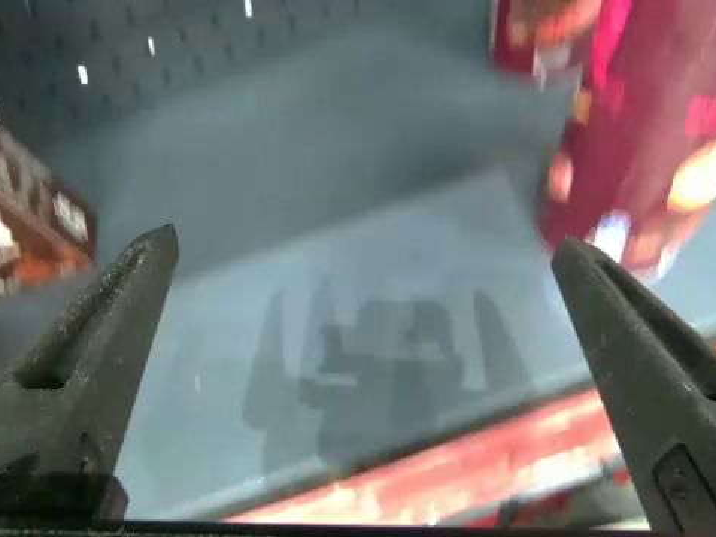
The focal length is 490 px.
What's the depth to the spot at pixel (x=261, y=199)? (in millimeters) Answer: Roughly 300 millimeters from the viewpoint.
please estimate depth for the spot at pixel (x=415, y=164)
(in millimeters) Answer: Depth: 296 millimeters.
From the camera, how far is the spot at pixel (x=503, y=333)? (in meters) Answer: The depth is 0.239 meters.
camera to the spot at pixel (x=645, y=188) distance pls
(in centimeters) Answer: Roughly 18.5 centimeters from the viewpoint.
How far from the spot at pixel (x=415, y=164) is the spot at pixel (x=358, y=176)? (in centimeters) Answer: Estimated: 3.4 centimeters.
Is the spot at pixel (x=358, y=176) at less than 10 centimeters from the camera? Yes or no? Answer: No.
